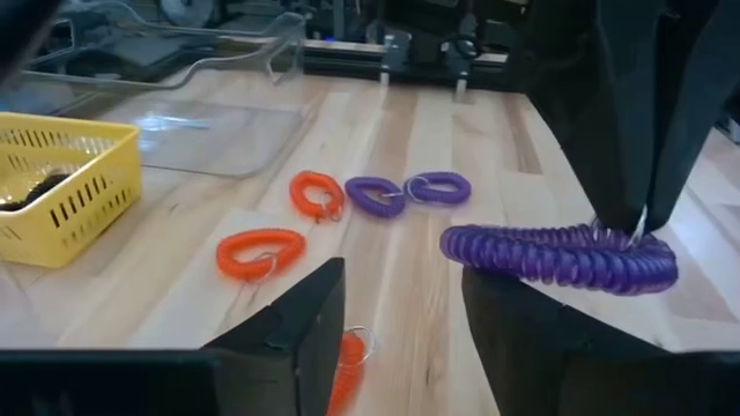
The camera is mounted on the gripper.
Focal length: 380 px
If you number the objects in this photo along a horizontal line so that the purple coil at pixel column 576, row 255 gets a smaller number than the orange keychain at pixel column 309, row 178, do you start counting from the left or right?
right

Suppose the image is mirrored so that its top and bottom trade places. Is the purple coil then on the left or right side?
right

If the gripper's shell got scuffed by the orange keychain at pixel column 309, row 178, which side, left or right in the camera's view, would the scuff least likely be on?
right

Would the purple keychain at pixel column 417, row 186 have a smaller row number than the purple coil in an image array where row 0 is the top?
yes

